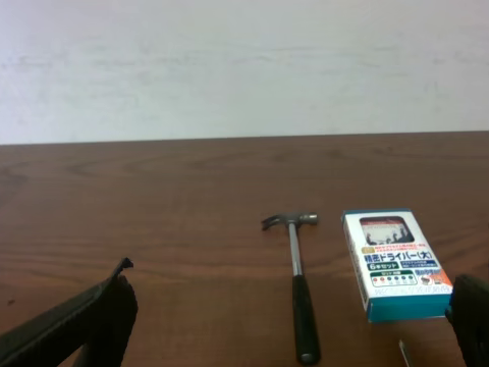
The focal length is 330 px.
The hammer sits 18.2 cm from the gripper's fingertips.
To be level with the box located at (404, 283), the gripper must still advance 15.1 cm.
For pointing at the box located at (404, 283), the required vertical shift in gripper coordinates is down.
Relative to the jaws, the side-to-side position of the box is 9.9 cm right.
